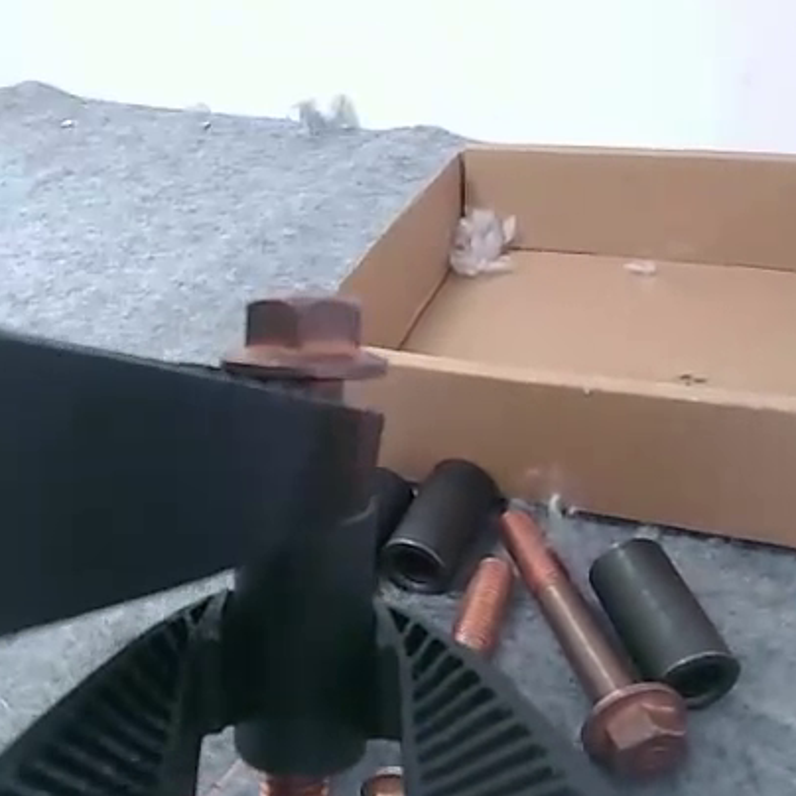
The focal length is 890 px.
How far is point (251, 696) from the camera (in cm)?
11.4
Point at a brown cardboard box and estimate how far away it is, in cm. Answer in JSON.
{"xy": [698, 395], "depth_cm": 19.2}
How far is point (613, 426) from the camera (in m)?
0.20
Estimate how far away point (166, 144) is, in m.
0.52
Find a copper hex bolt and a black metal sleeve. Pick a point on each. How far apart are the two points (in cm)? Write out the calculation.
Copper hex bolt: pixel (637, 722), depth ≈ 16.8 cm
Black metal sleeve: pixel (676, 647), depth ≈ 17.9 cm
Offset in the image plane ≈ 1.6 cm
Depth offset = 17.9 - 16.8 = 1.1 cm
Total distance = √(offset in the image plane² + depth offset²) = √(1.6² + 1.1²) = 1.9 cm
